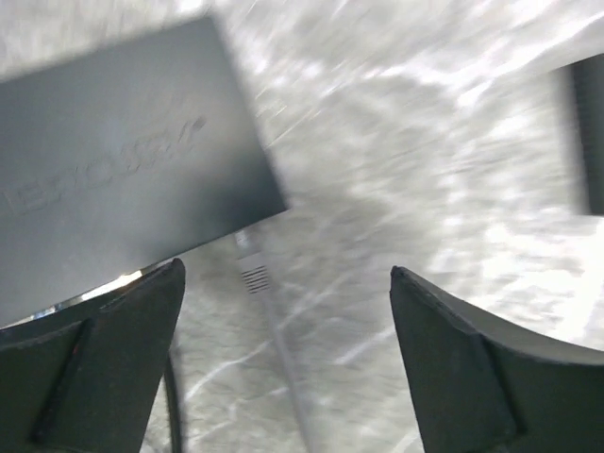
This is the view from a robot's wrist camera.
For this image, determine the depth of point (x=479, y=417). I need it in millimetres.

75

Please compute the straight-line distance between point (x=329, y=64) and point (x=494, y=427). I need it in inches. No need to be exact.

7

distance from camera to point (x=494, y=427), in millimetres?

70

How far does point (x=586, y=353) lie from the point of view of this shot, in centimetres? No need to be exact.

7

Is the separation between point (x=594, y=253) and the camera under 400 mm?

Yes.

